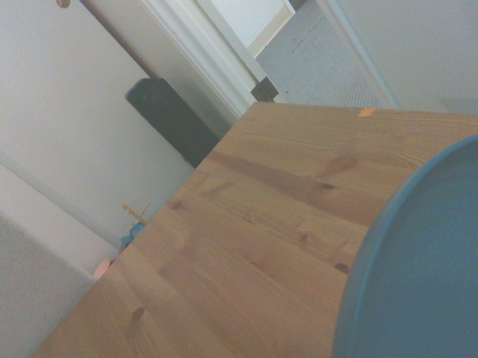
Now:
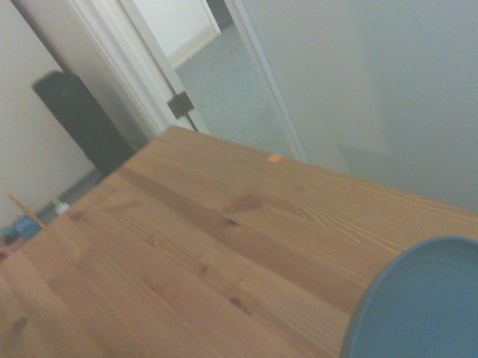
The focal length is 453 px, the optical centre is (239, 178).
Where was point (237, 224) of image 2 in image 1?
[333, 187]
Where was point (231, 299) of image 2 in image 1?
[337, 264]
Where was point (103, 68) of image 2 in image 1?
[186, 70]
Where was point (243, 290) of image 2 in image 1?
[349, 253]
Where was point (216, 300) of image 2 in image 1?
[322, 266]
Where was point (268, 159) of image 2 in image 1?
[359, 114]
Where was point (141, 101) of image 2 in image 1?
[226, 94]
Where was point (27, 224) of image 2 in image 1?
[142, 229]
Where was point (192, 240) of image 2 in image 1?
[288, 211]
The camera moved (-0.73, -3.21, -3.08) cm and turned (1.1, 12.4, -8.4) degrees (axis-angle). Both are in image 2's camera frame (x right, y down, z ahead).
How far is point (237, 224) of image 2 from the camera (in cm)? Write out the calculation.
Same point in image 1: (333, 187)
Lens distortion: small
Corrected for the turn = (333, 187) rotated by (-1.1, -12.4, 8.4) degrees = (231, 202)
Shift in y = 202 − 224 = -22 px
Pixels from centre = 202 − 178 = 24 px
Depth = (focal length × move down − pixels from centre × move ahead) ÷ shift = (453 × (-3.21) − 24 × (-3.08)) ÷ (-22) = (-1454.13 − (-73.92)) ÷ (-22) = -1380.21 ÷ (-22) = 62.7 cm
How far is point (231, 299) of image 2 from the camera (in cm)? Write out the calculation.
Same point in image 1: (337, 264)
Lens distortion: small
Corrected for the turn = (337, 264) rotated by (-1.1, -12.4, 8.4) degrees = (224, 277)
Shift in y = 277 − 299 = -22 px
Pixels from centre = 277 − 178 = 99 px
Depth = (focal length × move down − pixels from centre × move ahead) ÷ shift = (453 × (-3.21) − 99 × (-3.08)) ÷ (-22) = (-1454.13 − (-304.92)) ÷ (-22) = -1149.21 ÷ (-22) = 52.2 cm
